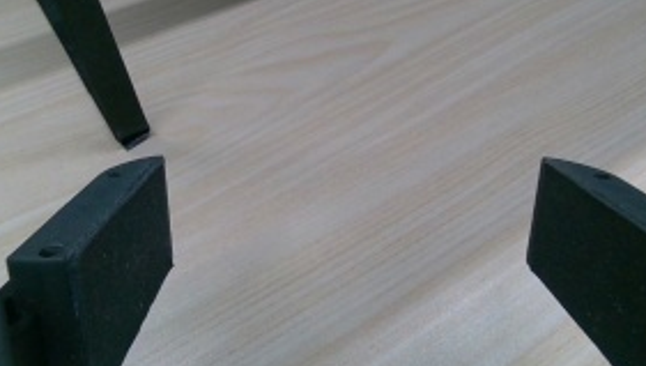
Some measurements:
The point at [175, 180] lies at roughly 23.0 cm from the camera.
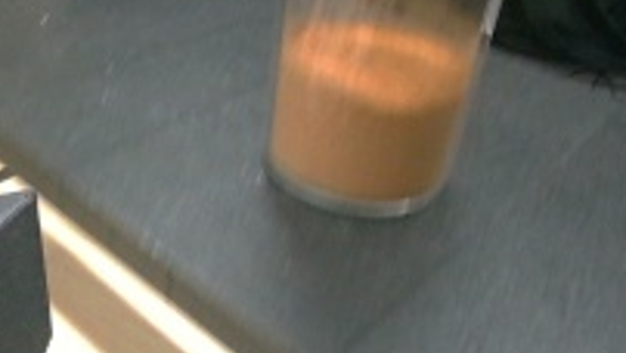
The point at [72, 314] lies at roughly 39.2 cm from the camera.
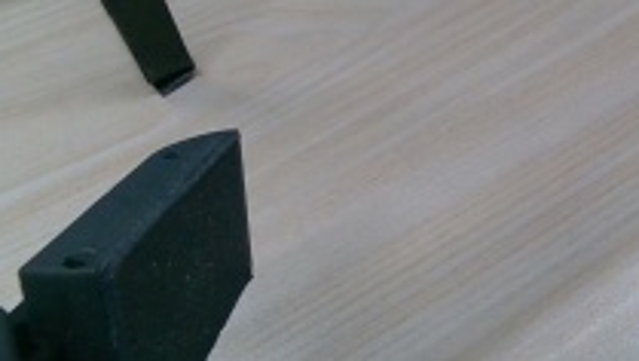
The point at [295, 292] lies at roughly 19.0 cm from the camera.
